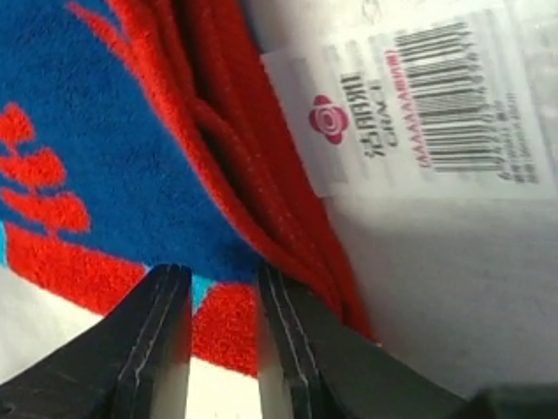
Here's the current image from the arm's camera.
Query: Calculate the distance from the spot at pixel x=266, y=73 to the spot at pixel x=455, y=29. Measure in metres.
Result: 0.04 metres.
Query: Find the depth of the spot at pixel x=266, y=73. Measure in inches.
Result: 5 inches.
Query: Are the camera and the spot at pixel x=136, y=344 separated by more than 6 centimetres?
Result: Yes.
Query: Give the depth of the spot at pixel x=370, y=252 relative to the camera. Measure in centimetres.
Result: 14 centimetres.
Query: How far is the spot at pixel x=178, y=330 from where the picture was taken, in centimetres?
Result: 13 centimetres.
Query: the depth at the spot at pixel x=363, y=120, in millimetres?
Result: 120 millimetres.
